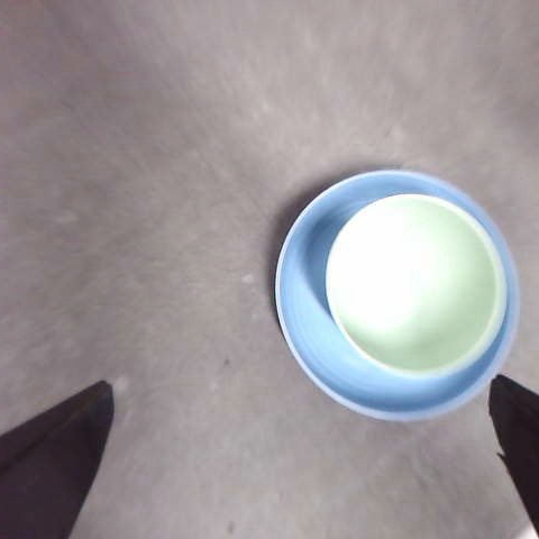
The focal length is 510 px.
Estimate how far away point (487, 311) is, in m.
0.387
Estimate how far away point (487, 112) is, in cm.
47.6
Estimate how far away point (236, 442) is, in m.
0.395
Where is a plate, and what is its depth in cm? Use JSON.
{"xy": [307, 292], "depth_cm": 41.8}
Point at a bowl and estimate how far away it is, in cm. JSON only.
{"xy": [418, 284], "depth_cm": 43.6}
